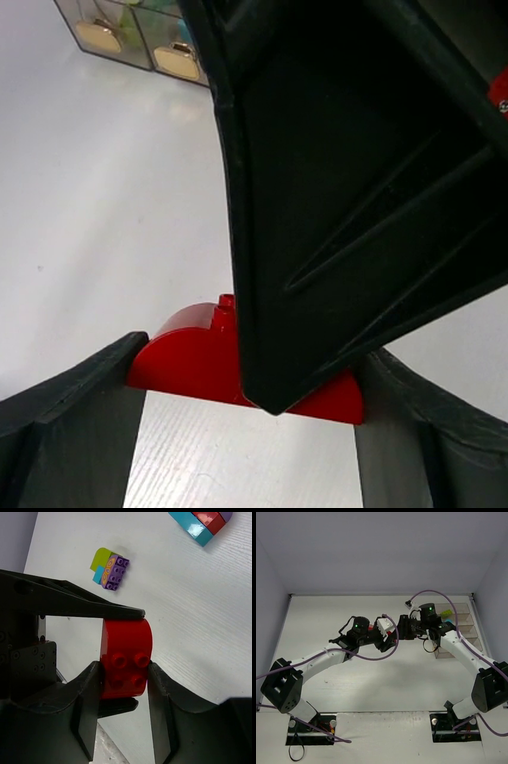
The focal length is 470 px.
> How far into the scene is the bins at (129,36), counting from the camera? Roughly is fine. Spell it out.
Three hundred eighty-five millimetres
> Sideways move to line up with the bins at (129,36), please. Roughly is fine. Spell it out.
Left: one hundred six millimetres
